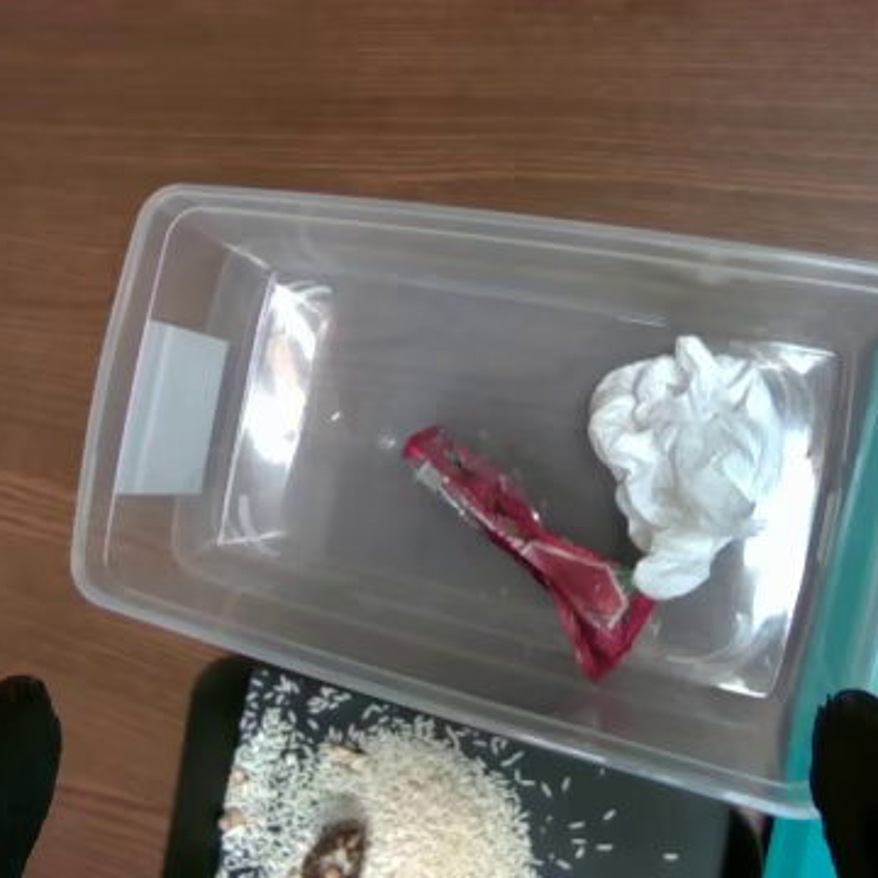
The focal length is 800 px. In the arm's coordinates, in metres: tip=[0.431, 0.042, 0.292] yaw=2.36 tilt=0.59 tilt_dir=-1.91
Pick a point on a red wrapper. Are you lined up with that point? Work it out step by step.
Red wrapper: at (601, 608)
Where the gripper would land: (601, 560)
Gap right in the picture ≈ -0.001 m
Gap up in the picture ≈ -0.022 m
Picture right, in the arm's axes = (cos(yaw), sin(yaw)) = (cos(2.36), sin(2.36)) = (-0.710, 0.704)
Picture up, in the arm's axes = (-sin(yaw), cos(yaw)) = (-0.704, -0.710)
Move = gap right * picture right + gap up * picture up = -0.001 * (-0.710, 0.704) + (-0.022) * (-0.704, -0.710) = (0.016, 0.015) m
Goal = tip + move = (0.431, 0.042) + (0.016, 0.015) = (0.447, 0.057) m
Length of the move = sqrt(0.016^2 + 0.015^2) = 0.022 m
Lined up (within 0.02 m)? 0.022 >= 0.02, so no
